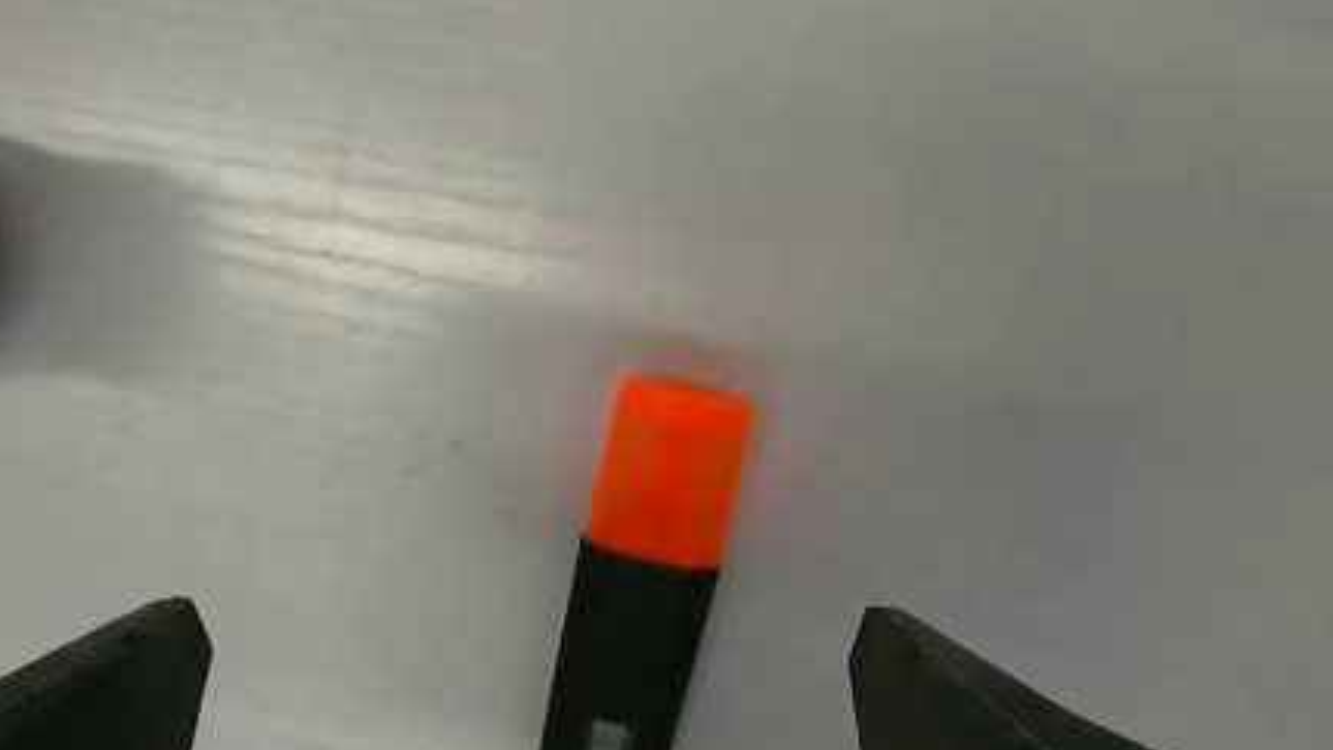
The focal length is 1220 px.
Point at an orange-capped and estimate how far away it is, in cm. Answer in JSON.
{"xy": [661, 506], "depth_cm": 23.1}
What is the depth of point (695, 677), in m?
0.253
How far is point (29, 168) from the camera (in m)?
0.239
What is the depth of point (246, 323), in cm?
24.3
